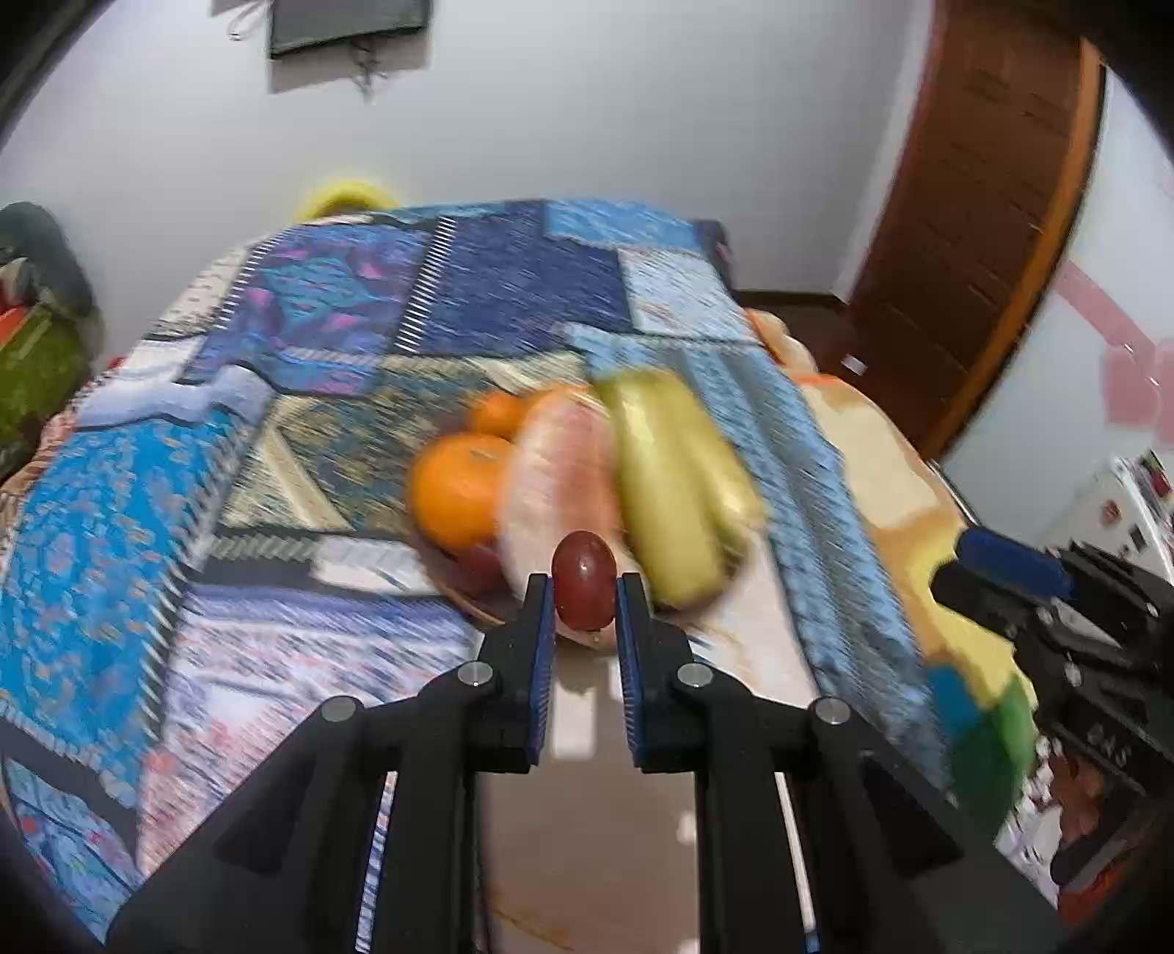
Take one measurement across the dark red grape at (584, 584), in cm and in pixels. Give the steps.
True size ≈ 3.0 cm
Edge pixels: (584, 530), (584, 632)
Size in the image = 632 − 530 = 102 px
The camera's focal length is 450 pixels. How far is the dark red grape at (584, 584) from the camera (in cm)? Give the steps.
Depth = focal length × true size ÷ size in the image = 450 × 3.0 ÷ 102 = 13.2 cm
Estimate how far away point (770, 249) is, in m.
1.561
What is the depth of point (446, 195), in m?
1.021
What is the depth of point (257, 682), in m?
0.149
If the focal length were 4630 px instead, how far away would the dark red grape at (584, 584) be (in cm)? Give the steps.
Depth = focal length × true size ÷ size in the image = 4630 × 3.0 ÷ 102 = 136.2 cm
